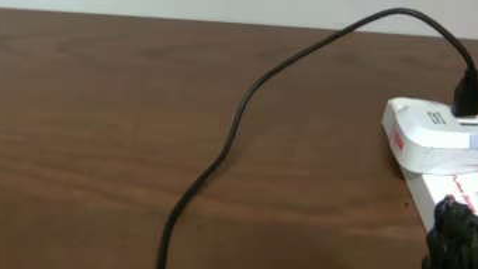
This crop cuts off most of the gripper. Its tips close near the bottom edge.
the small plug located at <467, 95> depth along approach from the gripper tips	22.8 centimetres.
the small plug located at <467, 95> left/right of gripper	Right.
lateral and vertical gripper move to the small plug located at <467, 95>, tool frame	Right by 19.8 centimetres; down by 6.6 centimetres.
